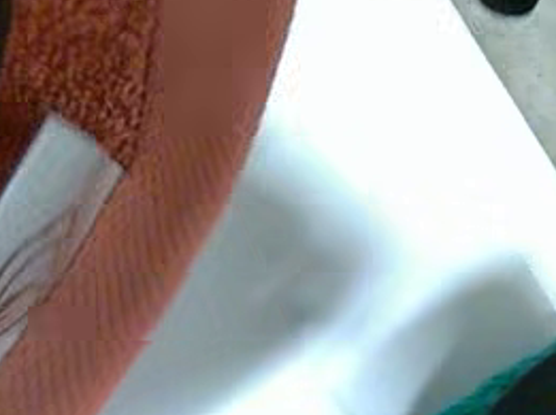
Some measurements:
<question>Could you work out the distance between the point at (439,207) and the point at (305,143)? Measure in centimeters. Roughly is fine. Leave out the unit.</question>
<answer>9</answer>
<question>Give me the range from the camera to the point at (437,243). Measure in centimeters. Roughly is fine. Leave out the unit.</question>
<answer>32</answer>
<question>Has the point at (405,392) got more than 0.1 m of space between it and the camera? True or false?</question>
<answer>true</answer>
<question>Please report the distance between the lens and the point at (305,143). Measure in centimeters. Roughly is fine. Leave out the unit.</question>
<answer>28</answer>
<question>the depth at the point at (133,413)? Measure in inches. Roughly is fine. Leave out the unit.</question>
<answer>6</answer>
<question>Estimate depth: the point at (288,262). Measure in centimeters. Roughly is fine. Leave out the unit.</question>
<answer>23</answer>
